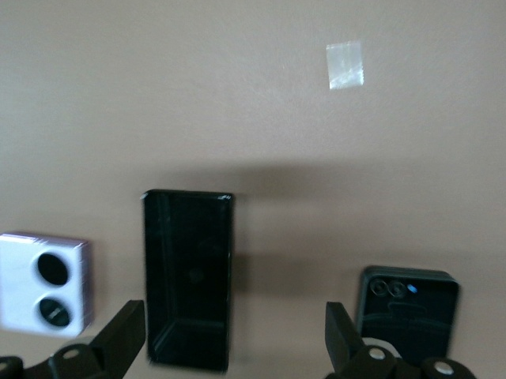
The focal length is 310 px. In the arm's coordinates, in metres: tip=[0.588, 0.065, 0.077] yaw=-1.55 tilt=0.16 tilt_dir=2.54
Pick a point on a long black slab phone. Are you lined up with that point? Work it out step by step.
Long black slab phone: at (189, 279)
Going straight down, the gripper lands at: (253, 244)
Error right in the image ≈ -0.048 m
Error up in the image ≈ -0.022 m
Image right, in the arm's axes = (cos(yaw), sin(yaw)) = (cos(-1.55), sin(-1.55)) = (0.021, -1.000)
Image up, in the arm's axes = (-sin(yaw), cos(yaw)) = (1.000, 0.021)
Move = error right · image right + error up · image up = -0.048 · (0.021, -1.000) + (-0.022) · (1.000, 0.021) = (-0.023, 0.048) m
Goal = tip + move = (0.588, 0.065) + (-0.023, 0.048) = (0.565, 0.113) m
Distance to move = √((-0.023)² + 0.048²) = 0.053 m
Lined up (within 0.02 m)? 0.053 ≥ 0.02, so no
